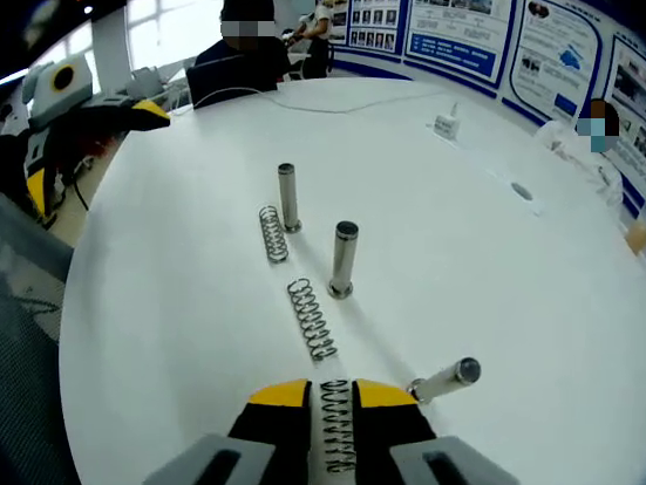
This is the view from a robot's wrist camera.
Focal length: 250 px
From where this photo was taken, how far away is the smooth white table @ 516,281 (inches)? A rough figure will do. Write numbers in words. seven inches
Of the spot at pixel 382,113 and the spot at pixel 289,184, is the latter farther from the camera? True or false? false
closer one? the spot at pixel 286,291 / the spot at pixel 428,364 the spot at pixel 428,364
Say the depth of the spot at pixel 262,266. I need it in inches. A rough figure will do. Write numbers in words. seven inches
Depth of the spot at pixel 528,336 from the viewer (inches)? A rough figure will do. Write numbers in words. five inches
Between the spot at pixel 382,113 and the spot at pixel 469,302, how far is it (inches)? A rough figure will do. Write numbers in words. sixteen inches
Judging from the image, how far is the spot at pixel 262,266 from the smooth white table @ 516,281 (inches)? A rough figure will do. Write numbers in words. nine inches
